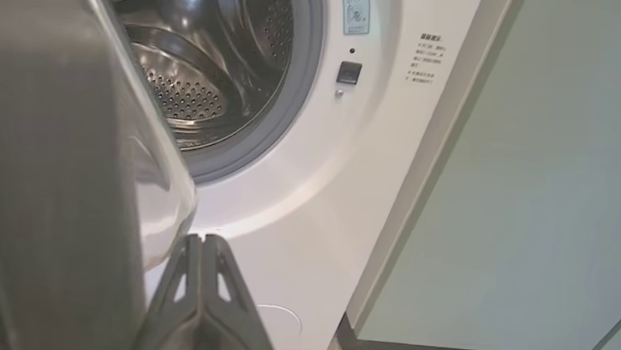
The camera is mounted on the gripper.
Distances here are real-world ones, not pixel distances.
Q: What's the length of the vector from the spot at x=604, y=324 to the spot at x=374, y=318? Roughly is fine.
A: 38 cm
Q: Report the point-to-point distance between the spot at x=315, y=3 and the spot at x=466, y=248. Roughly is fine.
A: 38 cm
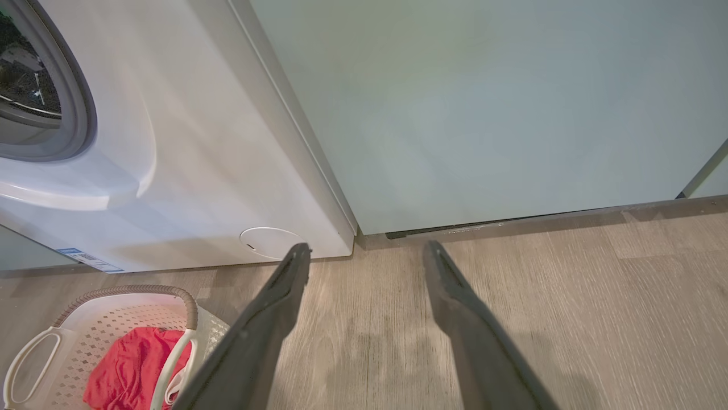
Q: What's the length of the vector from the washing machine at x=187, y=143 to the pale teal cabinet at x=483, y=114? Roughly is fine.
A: 29 cm
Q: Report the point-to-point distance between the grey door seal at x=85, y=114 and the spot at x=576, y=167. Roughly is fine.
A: 53 cm
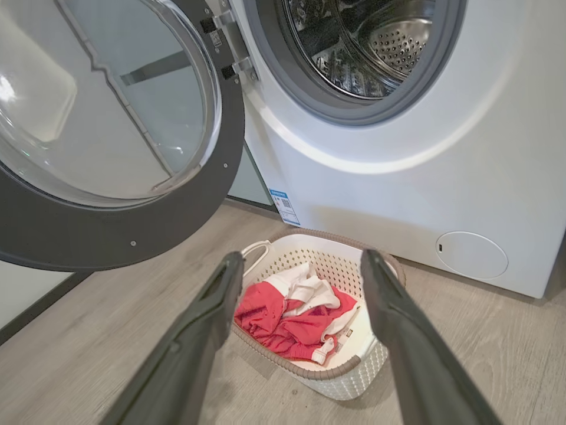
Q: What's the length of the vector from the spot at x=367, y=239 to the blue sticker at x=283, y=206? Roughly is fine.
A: 25 cm
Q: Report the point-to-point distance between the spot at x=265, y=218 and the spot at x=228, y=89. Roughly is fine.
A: 49 cm
